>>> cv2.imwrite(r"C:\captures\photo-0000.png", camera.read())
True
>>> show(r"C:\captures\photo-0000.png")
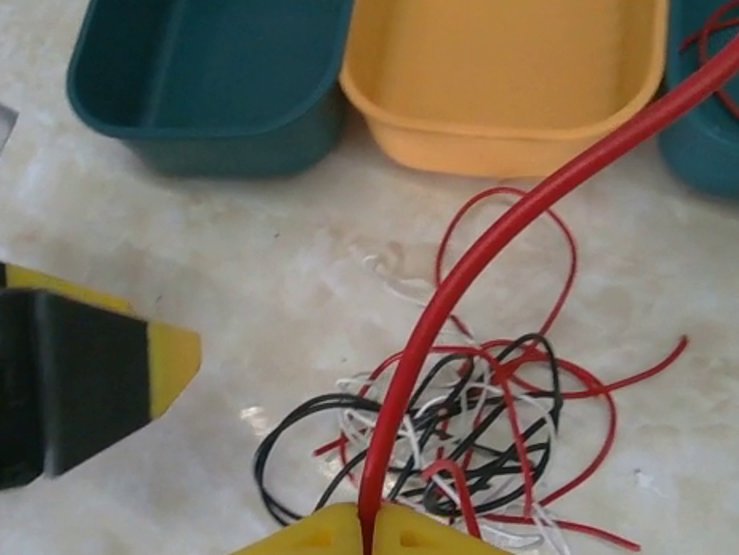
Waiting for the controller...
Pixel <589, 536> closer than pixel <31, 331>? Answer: no
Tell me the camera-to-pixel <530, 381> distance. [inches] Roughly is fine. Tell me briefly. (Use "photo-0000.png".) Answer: Pixel <530, 381> sits about 13 inches away.
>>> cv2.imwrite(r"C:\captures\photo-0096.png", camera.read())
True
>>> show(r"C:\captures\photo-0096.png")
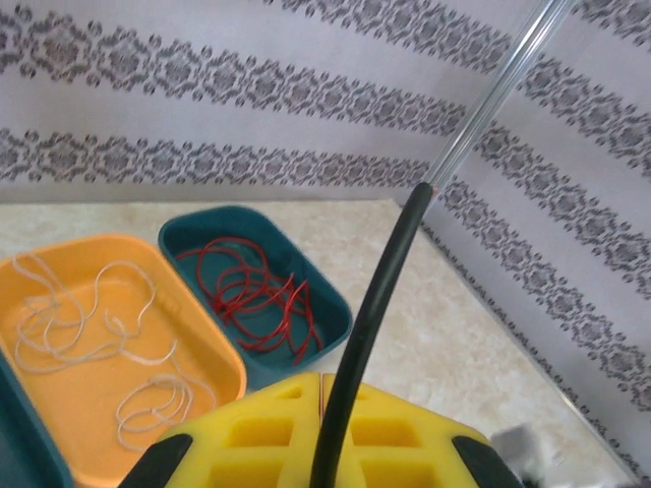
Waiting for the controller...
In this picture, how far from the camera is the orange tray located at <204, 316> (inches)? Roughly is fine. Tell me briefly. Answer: It's about 16 inches away.
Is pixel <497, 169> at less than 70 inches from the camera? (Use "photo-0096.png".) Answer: yes
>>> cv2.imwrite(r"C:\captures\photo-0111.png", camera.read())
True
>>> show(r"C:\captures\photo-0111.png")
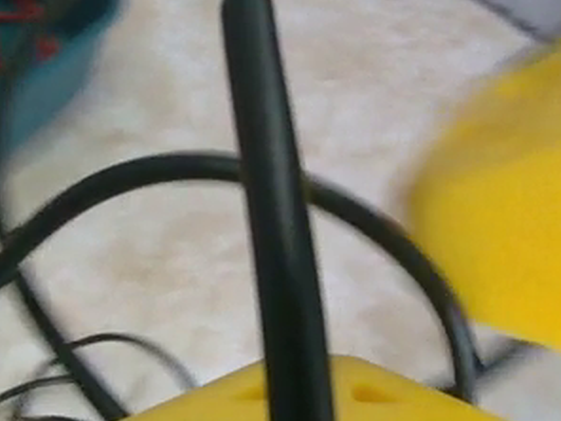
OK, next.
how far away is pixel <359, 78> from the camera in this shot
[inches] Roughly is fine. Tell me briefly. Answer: Depth: 21 inches.
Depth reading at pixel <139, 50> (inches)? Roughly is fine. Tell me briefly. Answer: It's about 18 inches away.
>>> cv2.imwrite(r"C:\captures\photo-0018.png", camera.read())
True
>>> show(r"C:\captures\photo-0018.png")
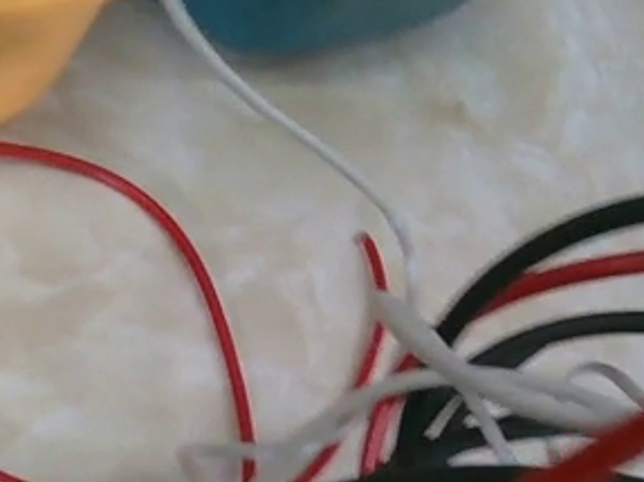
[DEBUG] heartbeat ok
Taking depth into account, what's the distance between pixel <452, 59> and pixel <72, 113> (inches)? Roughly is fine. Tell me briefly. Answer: About 6 inches, straight-line.
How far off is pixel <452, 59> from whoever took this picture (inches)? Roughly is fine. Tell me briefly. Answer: The camera is 13 inches from pixel <452, 59>.
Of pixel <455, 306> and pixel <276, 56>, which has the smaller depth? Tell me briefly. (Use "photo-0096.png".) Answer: Pixel <276, 56> is closer to the camera.
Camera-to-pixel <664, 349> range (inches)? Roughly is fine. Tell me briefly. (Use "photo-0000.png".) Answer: Close to 13 inches.
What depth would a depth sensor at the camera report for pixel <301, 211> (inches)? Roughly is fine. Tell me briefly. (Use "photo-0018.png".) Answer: Roughly 10 inches.
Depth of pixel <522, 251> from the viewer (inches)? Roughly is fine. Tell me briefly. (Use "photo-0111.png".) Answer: 3 inches from the camera.
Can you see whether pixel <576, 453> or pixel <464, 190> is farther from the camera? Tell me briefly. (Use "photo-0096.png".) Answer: Pixel <464, 190>.
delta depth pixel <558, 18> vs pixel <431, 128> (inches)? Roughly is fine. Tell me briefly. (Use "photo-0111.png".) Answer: Roughly 8 inches farther from the camera.
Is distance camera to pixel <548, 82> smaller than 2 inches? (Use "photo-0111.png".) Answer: no
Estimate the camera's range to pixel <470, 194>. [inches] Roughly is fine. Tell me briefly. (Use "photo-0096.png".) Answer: Its depth is about 33 inches.
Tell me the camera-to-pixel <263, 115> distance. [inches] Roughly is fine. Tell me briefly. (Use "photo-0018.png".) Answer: It's about 10 inches away.
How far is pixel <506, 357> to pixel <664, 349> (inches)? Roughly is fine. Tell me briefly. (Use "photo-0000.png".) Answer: Approximately 3 inches.
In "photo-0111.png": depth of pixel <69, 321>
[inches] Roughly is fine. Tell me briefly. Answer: It's roughly 13 inches from the lens.
